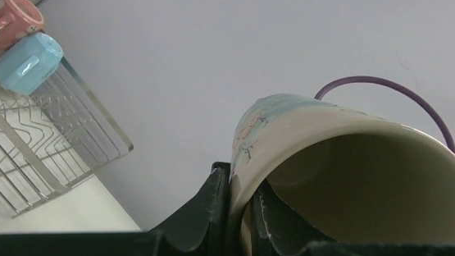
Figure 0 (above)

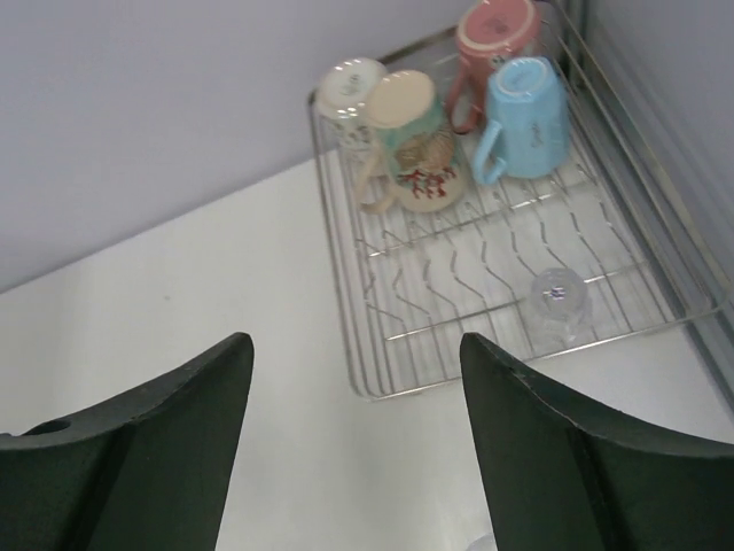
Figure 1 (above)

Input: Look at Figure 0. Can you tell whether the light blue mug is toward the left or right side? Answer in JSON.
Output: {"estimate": "left"}
